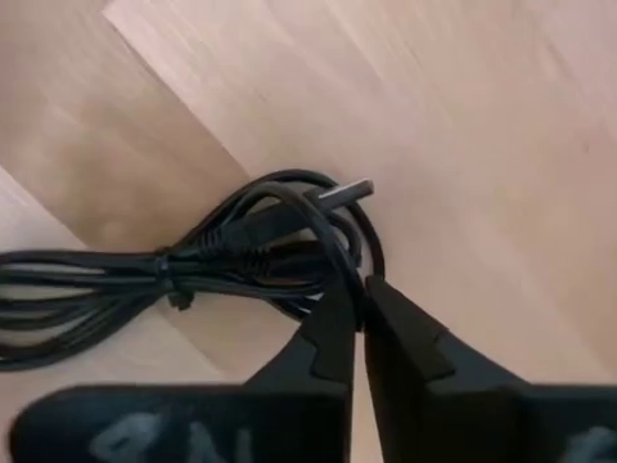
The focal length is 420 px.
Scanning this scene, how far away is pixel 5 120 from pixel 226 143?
0.204 ft

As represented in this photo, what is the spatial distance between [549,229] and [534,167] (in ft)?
0.076

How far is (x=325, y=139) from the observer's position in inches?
5.02

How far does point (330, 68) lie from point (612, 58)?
0.309 ft

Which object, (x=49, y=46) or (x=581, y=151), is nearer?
(x=49, y=46)

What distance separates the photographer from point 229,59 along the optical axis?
0.395 ft

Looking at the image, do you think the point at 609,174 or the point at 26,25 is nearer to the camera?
the point at 26,25

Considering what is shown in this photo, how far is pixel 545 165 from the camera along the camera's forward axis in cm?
13.7

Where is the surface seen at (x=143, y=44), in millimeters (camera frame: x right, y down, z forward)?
(-47, -53, 117)

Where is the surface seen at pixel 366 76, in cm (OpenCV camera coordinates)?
(1.8, -4.7, 12.5)

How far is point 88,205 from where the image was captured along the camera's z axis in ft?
0.407

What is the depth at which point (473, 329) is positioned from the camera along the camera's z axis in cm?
14.6

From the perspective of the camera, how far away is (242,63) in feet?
0.397

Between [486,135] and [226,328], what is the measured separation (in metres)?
0.105

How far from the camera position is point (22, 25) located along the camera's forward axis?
114 mm

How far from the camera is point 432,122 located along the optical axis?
0.427 ft

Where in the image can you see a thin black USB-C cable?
(167, 278)

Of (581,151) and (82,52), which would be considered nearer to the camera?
(82,52)
